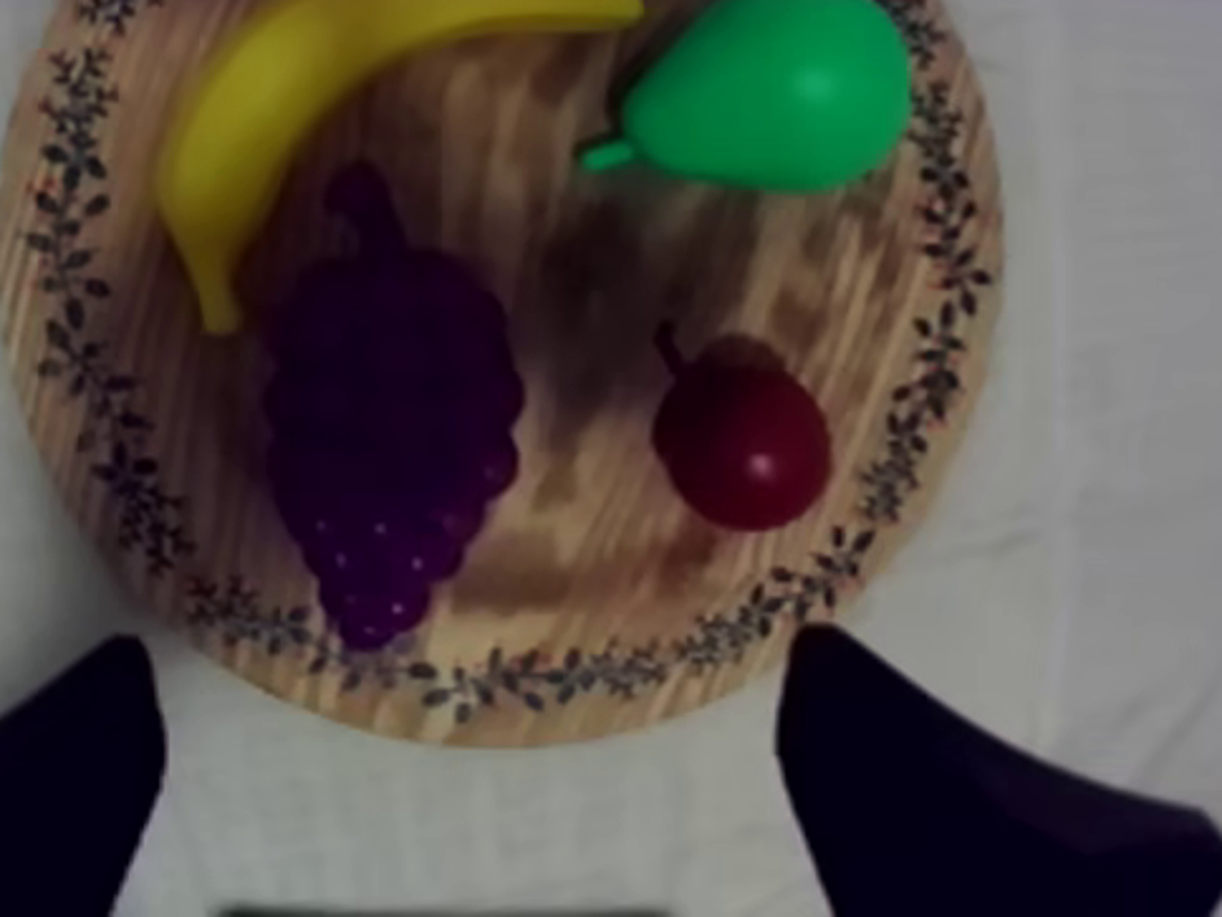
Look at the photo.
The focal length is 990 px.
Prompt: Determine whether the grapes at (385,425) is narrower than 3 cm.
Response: nope

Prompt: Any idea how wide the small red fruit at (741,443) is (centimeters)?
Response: about 5.0 cm

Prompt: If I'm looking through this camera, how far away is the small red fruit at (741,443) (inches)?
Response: about 10.1 in

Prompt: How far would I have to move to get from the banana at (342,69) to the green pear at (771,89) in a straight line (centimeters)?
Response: about 10.5 cm

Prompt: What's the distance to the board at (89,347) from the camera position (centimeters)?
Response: about 24.9 cm

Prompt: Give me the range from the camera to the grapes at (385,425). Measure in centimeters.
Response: about 23.1 cm

